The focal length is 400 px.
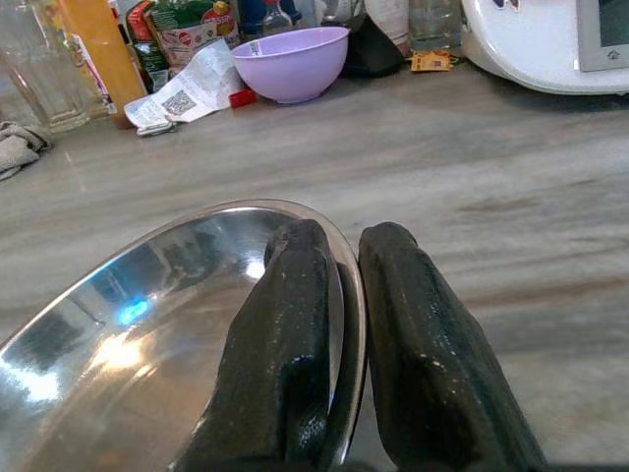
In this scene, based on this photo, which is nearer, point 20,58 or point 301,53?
point 301,53

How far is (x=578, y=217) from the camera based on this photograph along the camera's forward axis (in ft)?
0.660

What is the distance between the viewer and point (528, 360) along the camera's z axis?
137 millimetres

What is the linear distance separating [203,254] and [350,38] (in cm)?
38.1

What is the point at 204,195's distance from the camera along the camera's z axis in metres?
0.297

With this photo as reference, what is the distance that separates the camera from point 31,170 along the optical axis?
422mm

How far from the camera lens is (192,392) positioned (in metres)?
0.151

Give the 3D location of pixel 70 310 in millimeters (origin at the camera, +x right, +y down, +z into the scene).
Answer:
(-104, 33, 169)

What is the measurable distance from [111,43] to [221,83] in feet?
0.418

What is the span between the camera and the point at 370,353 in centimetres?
7.7

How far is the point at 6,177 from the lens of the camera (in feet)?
1.371

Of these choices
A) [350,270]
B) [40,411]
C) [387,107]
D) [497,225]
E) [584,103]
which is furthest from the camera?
[387,107]

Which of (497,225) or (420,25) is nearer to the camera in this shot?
(497,225)

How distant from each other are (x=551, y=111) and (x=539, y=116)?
1.4cm

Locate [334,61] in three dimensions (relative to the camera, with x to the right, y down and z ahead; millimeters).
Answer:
(21, -181, 422)

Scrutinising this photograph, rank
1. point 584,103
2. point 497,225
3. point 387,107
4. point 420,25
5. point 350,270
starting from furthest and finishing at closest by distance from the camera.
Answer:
point 420,25 → point 387,107 → point 584,103 → point 497,225 → point 350,270

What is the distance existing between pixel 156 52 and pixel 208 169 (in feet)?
0.834

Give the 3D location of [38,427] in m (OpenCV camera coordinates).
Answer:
(-0.104, 0.073, 0.149)

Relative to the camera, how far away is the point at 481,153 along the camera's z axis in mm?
278

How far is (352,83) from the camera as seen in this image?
0.482m

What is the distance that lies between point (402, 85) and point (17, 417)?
0.432 meters

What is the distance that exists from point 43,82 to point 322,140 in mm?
442

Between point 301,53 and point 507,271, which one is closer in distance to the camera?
point 507,271
